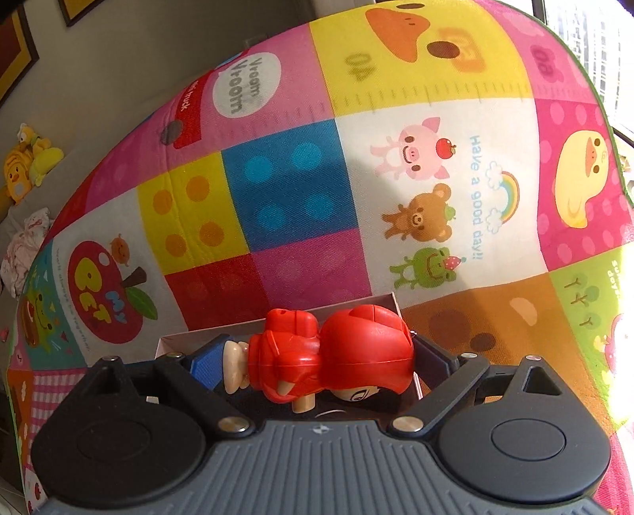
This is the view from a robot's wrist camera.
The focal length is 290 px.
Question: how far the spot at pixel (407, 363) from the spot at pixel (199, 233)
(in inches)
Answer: Around 8.5 inches

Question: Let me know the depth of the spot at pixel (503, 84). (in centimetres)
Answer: Around 19.5 centimetres

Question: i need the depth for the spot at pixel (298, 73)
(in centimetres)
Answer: Around 21.7 centimetres

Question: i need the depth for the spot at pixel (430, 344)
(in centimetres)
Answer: Around 11.1 centimetres

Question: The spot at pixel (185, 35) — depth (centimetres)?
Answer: Around 68.4 centimetres

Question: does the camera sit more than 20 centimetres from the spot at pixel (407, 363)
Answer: Nope

